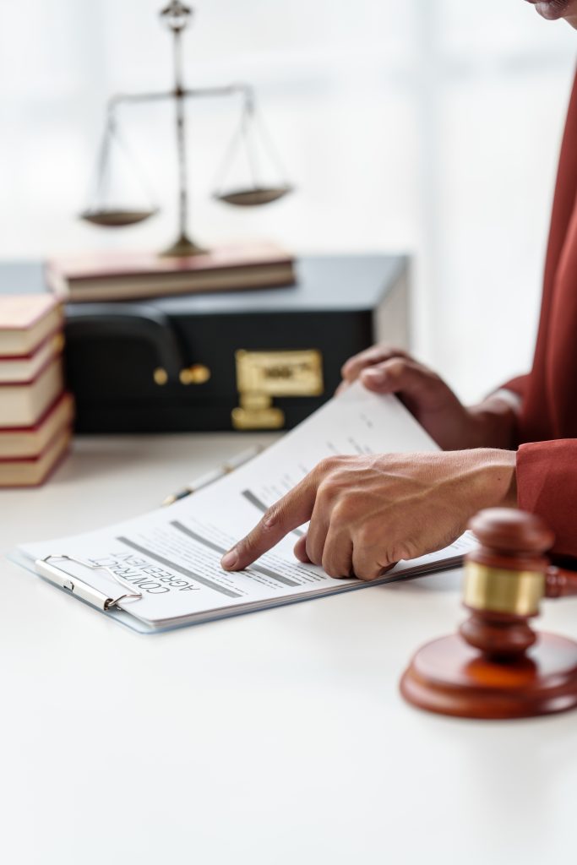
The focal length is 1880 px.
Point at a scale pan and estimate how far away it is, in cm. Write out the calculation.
Position in the image: (116, 217)
Opposite edges: (80, 218), (157, 211)
Apparent size = √((157 − 80)² + (218 − 211)²) = 77 px
Actual size ≈ 8.4 cm
Depth = focal length × actual size ÷ apparent size = 1880 × 8.4 ÷ 77 = 205.1 cm
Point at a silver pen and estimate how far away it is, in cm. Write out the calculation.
Position in the image: (214, 474)
Opposite edges: (163, 504), (262, 446)
Apparent size = √((262 − 163)² + (504 − 446)²) = 115 px
Actual size ≈ 9.9 cm
Depth = focal length × actual size ÷ apparent size = 1880 × 9.9 ÷ 115 = 161.8 cm
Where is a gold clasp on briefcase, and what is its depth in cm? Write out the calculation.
Position in the image: (274, 383)
Opposite edges: (231, 416), (319, 351)
Apparent size = √((319 − 231)² + (416 − 351)²) = 109 px
Actual size ≈ 10.4 cm
Depth = focal length × actual size ÷ apparent size = 1880 × 10.4 ÷ 109 = 179.4 cm
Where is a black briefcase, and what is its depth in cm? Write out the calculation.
Position in the image: (231, 349)
Opposite edges: (70, 388), (405, 307)
Apparent size = √((405 − 70)² + (388 − 307)²) = 345 px
Actual size ≈ 33.3 cm
Depth = focal length × actual size ÷ apparent size = 1880 × 33.3 ÷ 345 = 181.5 cm
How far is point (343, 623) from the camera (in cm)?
130.8
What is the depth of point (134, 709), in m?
1.214
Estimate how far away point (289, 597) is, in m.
1.334
